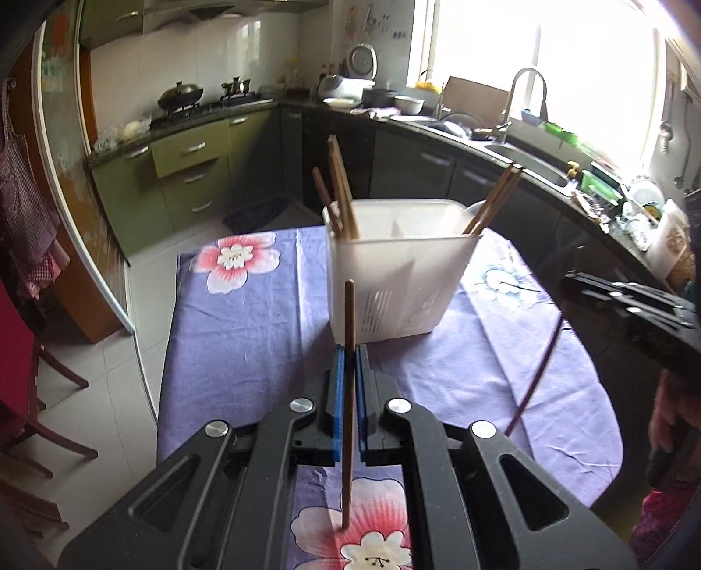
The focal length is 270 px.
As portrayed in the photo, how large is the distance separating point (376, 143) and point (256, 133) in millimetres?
907

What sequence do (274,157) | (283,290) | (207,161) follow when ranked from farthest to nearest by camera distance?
(274,157)
(207,161)
(283,290)

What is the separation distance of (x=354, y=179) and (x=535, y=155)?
0.938m

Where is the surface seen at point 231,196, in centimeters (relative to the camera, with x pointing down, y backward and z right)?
(-63.0, -167.7, -80.9)

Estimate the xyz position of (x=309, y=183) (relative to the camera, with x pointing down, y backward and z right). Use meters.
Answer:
(-0.666, -1.639, -0.245)

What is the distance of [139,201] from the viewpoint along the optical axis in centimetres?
122.1

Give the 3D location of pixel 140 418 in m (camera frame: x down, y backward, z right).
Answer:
(0.559, -0.786, -0.881)

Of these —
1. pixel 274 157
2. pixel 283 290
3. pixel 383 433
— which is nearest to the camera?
pixel 383 433

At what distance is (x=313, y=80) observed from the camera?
1.714 meters

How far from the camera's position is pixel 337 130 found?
1195 mm

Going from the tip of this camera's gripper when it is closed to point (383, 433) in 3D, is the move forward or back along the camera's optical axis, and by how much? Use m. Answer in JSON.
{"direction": "back", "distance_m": 0.059}

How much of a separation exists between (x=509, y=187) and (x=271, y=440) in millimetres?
241

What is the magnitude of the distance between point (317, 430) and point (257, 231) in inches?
70.68

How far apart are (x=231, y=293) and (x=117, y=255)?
1.563 m

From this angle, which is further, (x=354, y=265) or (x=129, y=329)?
(x=129, y=329)

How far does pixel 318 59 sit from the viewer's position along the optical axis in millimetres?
1554

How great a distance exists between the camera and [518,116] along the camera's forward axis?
94.3 cm

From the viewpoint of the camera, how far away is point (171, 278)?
1.372 metres

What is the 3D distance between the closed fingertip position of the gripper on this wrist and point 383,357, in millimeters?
193

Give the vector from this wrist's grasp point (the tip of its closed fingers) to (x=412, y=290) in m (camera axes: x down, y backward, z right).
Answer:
(-0.032, -0.130, 0.064)

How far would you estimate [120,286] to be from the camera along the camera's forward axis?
1124mm

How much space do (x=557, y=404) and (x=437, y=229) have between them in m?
0.291

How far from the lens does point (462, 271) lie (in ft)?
0.842

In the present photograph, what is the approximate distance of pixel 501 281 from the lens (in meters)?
0.419

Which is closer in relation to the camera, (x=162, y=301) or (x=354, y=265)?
(x=354, y=265)

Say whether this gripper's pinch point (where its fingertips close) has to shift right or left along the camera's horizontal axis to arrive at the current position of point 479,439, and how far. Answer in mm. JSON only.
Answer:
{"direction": "right", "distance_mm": 37}

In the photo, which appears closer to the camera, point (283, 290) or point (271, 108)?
point (283, 290)
